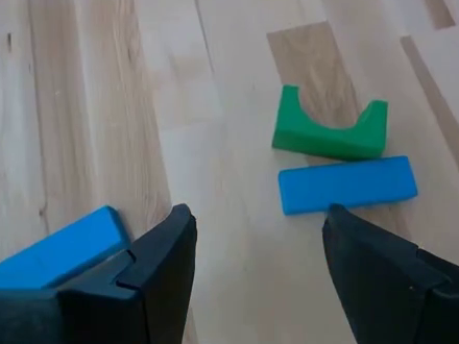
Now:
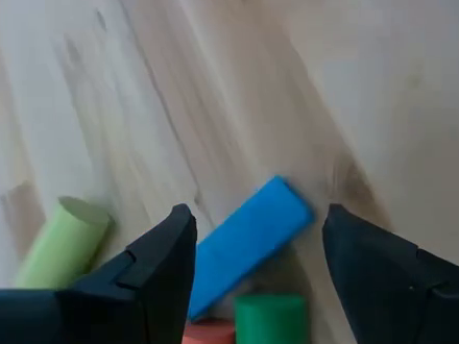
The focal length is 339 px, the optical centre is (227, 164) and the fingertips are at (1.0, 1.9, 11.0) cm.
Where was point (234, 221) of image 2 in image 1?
[65, 233]
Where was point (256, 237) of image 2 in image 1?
[76, 248]
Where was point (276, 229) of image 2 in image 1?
[94, 245]
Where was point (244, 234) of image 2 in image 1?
[68, 244]
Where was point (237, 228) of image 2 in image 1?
[66, 239]
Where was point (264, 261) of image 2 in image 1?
[83, 267]
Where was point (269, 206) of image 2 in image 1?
[95, 227]
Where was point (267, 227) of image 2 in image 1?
[87, 242]
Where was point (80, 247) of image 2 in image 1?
out of view
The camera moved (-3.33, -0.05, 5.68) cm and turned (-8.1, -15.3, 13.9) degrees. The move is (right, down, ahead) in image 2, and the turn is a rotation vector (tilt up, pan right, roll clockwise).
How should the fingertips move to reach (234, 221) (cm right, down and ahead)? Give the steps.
Same point in image 1: (65, 233)
Lens distortion: small
With the camera's turn undone = (65, 233) rotated by (8.1, 15.3, -13.9) degrees = (181, 204)
Disparity in x = 181 − 234 = -53 px
Pixels from centre = 181 − 227 = -46 px
Depth = (focal length × move right − pixels from centre × move ahead) / disparity = (339 × (-3.33) − (-46) × 5.68) / (-53) = (-1128.87 − (-261.28)) / (-53) = -867.59 / (-53) = 16.4 cm
Right of the camera = (x − centre x) × depth / focal length = (234 − 227) × 16.4 / 339 = 0.3 cm
Down from the camera = (y − centre y) × depth / focal length = (221 − 164) × 16.4 / 339 = 2.8 cm
Offset = (right, down, depth) − fingertips = (0.3, 2.8, 16.4) − (1.0, 1.9, 11.0) = (-0.7, 0.9, 5.4) cm
Would closing now pinch that exact spot? no
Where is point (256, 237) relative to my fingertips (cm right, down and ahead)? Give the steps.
Same point in image 1: (76, 248)
Lens distortion: small
With the camera's turn undone = (76, 248) rotated by (8.1, 15.3, -13.9) degrees = (193, 215)
Disparity in x = 193 − 256 = -63 px
Pixels from centre = 193 − 227 = -34 px
Depth = (focal length × move right − pixels from centre × move ahead) / disparity = (339 × (-3.33) − (-34) × 5.68) / (-63) = (-1128.87 − (-193.12)) / (-63) = -935.75 / (-63) = 14.9 cm
Right of the camera = (x − centre x) × depth / focal length = (256 − 227) × 14.9 / 339 = 1.3 cm
Down from the camera = (y − centre y) × depth / focal length = (237 − 164) × 14.9 / 339 = 3.2 cm
Offset = (right, down, depth) − fingertips = (1.3, 3.2, 14.9) − (1.0, 1.9, 11.0) = (0.3, 1.3, 3.9) cm
Would closing now pinch that exact spot? no
